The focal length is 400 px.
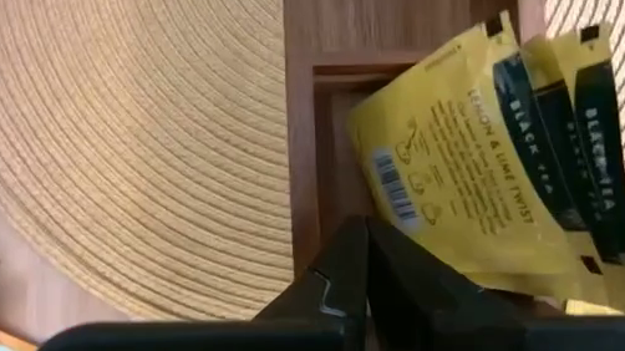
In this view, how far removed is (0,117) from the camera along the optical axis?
6.73 inches

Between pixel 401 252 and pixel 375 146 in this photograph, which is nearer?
pixel 401 252

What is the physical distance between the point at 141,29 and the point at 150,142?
0.155 feet

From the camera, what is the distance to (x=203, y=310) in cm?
16.8

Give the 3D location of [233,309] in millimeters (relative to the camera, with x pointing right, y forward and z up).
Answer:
(-32, 168, -55)

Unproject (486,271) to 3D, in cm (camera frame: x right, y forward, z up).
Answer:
(5.4, 12.2, -3.0)

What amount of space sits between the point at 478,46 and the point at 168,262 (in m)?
0.14

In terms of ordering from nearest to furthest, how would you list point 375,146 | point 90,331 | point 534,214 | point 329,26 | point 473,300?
1. point 90,331
2. point 473,300
3. point 534,214
4. point 375,146
5. point 329,26

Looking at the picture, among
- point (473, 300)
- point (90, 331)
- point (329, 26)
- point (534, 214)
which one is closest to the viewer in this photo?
point (90, 331)

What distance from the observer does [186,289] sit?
168 millimetres

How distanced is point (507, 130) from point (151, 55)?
5.53 inches

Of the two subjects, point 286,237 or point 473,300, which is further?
point 286,237

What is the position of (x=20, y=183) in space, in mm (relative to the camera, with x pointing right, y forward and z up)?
(-119, 170, -3)

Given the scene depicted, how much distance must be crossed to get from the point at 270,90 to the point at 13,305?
13.7cm

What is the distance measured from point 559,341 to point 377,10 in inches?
6.15

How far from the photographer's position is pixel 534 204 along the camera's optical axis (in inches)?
4.14

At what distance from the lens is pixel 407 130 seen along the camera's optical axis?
127mm

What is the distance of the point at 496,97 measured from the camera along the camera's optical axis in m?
0.10

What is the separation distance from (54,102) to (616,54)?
23.8cm

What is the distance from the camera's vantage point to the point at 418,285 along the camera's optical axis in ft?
0.22

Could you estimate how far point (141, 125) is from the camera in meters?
0.17

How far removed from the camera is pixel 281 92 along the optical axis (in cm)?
16.8

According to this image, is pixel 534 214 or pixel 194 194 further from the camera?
pixel 194 194
